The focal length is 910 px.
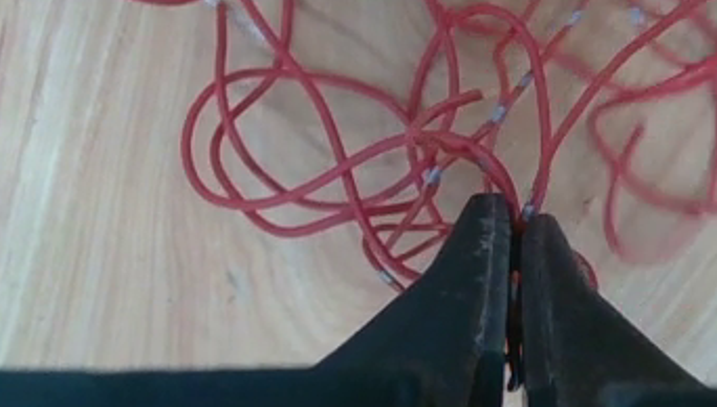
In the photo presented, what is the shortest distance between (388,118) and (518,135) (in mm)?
27

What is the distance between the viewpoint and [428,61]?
0.177 metres

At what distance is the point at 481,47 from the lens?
17.2 cm

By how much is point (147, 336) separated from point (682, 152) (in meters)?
0.133

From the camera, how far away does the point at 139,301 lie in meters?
0.225

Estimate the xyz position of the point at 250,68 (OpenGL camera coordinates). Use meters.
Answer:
(-0.021, 0.028, -0.189)

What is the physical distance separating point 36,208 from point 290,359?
67 millimetres

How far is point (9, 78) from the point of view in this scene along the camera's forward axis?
208 millimetres

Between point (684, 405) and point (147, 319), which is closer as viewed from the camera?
point (684, 405)

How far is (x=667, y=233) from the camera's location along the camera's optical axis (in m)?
0.177

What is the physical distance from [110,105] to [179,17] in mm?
27

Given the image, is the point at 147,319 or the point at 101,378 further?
the point at 147,319

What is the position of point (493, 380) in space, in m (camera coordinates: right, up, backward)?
(0.013, -0.016, -0.084)

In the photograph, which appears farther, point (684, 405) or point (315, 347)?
point (315, 347)

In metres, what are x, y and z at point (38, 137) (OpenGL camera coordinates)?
(-0.069, 0.015, -0.213)

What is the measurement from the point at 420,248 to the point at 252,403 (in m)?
0.161

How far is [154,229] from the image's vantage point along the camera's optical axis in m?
0.215

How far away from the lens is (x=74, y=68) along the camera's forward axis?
202mm

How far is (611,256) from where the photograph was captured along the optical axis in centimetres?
18.3

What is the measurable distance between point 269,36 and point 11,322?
105 mm

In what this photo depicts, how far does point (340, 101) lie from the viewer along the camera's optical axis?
0.186 meters
